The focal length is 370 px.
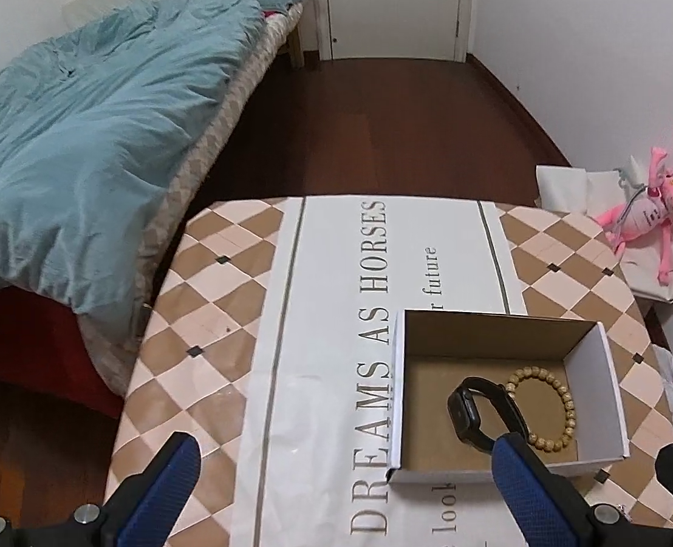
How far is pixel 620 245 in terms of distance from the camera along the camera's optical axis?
73.7cm

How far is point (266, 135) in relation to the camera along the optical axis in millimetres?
1500

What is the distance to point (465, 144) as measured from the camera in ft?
4.584

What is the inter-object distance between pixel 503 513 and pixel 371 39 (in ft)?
8.131

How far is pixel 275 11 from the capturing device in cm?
137.4

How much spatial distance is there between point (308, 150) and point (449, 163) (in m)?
0.532

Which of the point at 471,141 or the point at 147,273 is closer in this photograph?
the point at 147,273

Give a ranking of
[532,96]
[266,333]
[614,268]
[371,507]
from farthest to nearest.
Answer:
[532,96]
[614,268]
[266,333]
[371,507]

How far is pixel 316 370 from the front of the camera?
0.324 metres

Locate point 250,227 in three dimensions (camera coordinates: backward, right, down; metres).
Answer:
(-0.453, -0.106, -0.059)

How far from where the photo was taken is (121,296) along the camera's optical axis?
1.234 ft

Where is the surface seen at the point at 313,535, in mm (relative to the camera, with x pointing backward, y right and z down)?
(-231, -19, 197)

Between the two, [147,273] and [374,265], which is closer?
[374,265]

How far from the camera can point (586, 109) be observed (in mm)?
996

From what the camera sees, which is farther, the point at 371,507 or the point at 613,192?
the point at 613,192

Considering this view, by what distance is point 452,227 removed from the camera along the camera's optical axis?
433 millimetres

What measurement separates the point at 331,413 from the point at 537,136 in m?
1.607

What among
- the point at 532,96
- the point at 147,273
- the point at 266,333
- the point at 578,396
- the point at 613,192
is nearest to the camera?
the point at 578,396

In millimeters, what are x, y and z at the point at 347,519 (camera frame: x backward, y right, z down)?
(-239, 8, 186)

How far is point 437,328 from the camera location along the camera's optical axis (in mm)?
290

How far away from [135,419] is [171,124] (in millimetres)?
429

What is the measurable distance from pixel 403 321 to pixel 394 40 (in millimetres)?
2369

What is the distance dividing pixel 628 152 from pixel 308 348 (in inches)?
43.36
